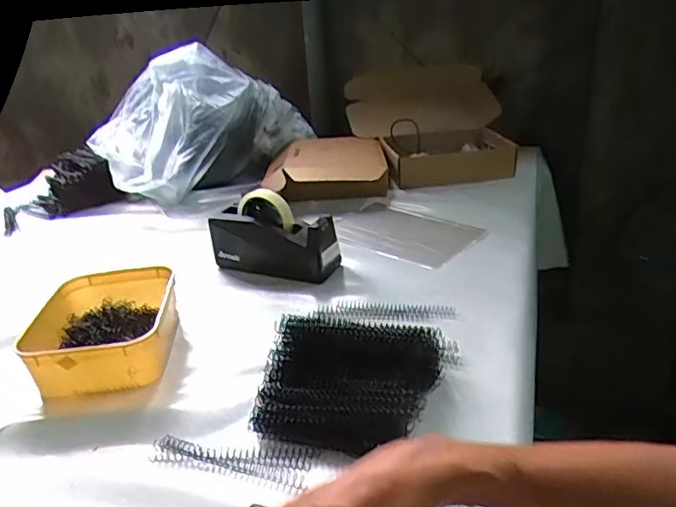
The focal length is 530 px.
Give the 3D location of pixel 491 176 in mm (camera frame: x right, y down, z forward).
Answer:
(365, -184, 1271)

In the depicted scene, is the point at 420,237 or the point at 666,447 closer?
the point at 666,447

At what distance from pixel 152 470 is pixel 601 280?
1.197m

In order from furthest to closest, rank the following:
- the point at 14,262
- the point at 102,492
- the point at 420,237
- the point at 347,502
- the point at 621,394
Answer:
the point at 621,394
the point at 14,262
the point at 420,237
the point at 102,492
the point at 347,502

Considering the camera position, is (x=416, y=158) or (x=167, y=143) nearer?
(x=167, y=143)

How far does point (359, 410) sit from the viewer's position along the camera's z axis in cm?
50.1

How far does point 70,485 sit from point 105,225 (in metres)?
0.724

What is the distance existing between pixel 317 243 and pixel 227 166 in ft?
1.908

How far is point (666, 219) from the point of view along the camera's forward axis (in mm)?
1160

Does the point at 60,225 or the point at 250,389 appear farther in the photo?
the point at 60,225

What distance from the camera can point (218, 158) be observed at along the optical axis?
4.223ft

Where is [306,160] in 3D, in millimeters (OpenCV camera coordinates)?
(-75, -226, 1290)

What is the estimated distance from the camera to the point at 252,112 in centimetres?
126.2

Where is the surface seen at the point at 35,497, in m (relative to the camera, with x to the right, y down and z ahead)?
(-0.277, 0.223, 0.489)

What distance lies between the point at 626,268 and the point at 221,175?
97.6cm

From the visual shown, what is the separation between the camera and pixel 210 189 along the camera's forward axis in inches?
49.66

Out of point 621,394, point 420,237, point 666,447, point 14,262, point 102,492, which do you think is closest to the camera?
point 666,447

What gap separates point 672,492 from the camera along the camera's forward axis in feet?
1.002

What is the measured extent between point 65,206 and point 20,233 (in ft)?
0.399

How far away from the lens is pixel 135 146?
4.259 ft

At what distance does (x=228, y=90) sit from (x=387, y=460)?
3.606 ft

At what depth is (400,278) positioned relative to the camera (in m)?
0.851

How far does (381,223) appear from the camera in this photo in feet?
3.366
